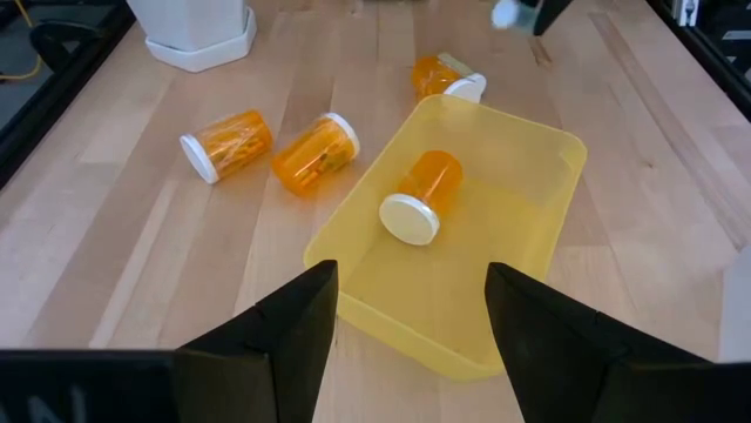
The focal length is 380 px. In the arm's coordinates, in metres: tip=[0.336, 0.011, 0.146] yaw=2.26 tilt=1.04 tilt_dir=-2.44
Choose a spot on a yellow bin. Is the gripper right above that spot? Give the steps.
Yellow bin: pixel (516, 223)
Spot straight below the gripper: (399, 411)
Gap right in the picture ≈ 0.099 m
Gap up in the picture ≈ 0.139 m
Picture right, in the arm's axes = (cos(yaw), sin(yaw)) = (cos(2.26), sin(2.26)) = (-0.636, 0.772)
Picture up, in the arm's axes = (-sin(yaw), cos(yaw)) = (-0.772, -0.636)
Move = gap right × picture right + gap up × picture up = 0.099 × (-0.636, 0.772) + 0.139 × (-0.772, -0.636) = (-0.170, -0.012) m
Goal = tip + move = (0.336, 0.011) + (-0.170, -0.012) = (0.166, -0.001) m
Distance to move = √((-0.170)² + (-0.012)²) = 0.170 m
Lined up (within 0.02 m)? 0.170 ≥ 0.02, so no
